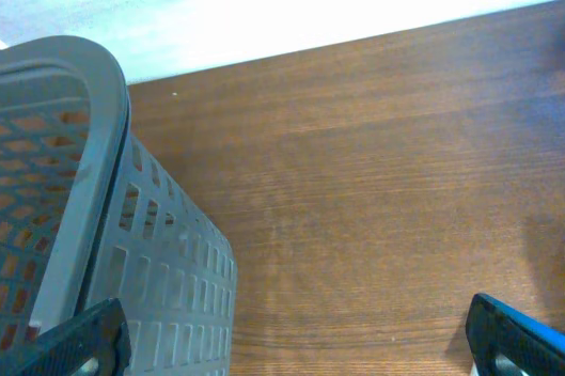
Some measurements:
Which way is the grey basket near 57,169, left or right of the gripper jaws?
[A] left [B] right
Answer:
A
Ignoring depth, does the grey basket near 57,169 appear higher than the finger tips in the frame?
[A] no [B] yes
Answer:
B
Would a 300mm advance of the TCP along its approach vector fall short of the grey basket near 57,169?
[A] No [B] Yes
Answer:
A
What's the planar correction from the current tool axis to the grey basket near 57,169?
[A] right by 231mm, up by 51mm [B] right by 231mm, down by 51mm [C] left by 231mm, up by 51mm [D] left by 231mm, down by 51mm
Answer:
D
